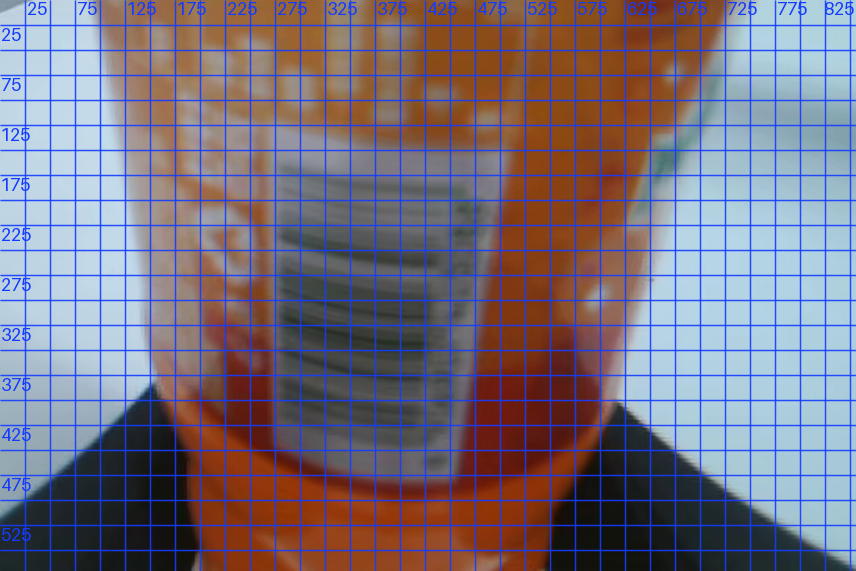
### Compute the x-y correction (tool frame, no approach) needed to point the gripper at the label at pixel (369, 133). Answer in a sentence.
Before approaching the label at pixel (369, 133), the arm must first move 0.0 in left and 2.3 in up.

